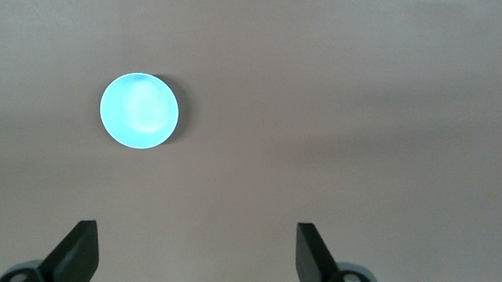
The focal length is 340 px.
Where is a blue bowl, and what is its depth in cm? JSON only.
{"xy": [139, 111], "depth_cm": 56.2}
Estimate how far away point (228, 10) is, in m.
0.532
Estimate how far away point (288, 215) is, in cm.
58.9
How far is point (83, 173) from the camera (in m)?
0.583
